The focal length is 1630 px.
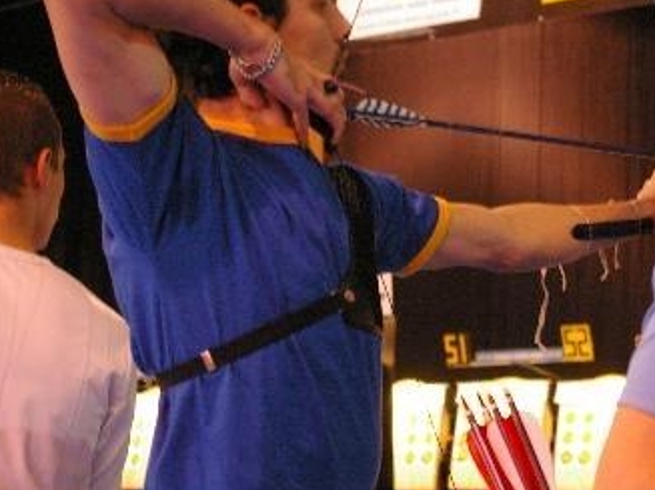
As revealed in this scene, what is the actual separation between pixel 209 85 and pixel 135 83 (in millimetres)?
219

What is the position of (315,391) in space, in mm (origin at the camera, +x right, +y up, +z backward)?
(-12, -151, -1689)

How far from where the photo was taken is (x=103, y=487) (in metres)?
2.17

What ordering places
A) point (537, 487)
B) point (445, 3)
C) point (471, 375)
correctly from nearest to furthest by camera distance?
point (537, 487), point (445, 3), point (471, 375)

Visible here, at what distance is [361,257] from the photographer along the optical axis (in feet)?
5.96

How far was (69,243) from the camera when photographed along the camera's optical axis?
1318 centimetres

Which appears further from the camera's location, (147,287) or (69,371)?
(69,371)

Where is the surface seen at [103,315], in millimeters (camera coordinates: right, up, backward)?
(-300, -94, -2203)

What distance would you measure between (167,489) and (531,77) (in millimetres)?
8707

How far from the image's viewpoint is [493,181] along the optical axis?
33.8 ft

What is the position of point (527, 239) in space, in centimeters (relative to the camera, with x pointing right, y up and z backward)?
(27, 1, -217)

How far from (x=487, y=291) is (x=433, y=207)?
8.02m

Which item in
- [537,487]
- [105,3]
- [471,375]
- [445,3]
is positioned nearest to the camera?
[105,3]

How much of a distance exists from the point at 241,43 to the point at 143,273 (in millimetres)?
263

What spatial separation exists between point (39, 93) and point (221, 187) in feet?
2.12

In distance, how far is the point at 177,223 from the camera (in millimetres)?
1697

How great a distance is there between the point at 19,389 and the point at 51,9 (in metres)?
0.61

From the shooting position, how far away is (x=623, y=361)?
30.4 ft

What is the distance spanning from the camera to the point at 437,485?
9.44 meters

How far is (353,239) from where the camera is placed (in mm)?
1816

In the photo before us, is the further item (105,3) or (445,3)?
(445,3)

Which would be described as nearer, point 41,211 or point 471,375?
point 41,211

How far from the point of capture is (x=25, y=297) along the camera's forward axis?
2.12 metres
